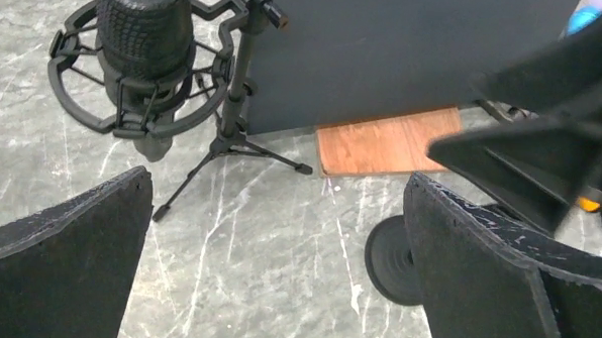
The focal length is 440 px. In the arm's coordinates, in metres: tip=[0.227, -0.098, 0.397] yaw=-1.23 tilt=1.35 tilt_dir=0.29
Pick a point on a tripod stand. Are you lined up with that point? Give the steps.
Tripod stand: at (266, 12)
Spot straight below the gripper: (207, 290)
Gap right in the image ≈ 0.005 m
Gap up in the image ≈ 0.139 m
Image right, in the arm's axes = (cos(yaw), sin(yaw)) = (cos(-1.23), sin(-1.23)) = (0.334, -0.942)
Image up, in the arm's axes = (-sin(yaw), cos(yaw)) = (0.942, 0.334)
Move = gap right · image right + gap up · image up = 0.005 · (0.334, -0.942) + 0.139 · (0.942, 0.334) = (0.133, 0.042) m
Goal = tip + move = (0.227, -0.098) + (0.133, 0.042) = (0.360, -0.056) m
Length of the move = √(0.133² + 0.042²) = 0.139 m
Lined up (within 0.02 m)? 0.139 ≥ 0.02, so no
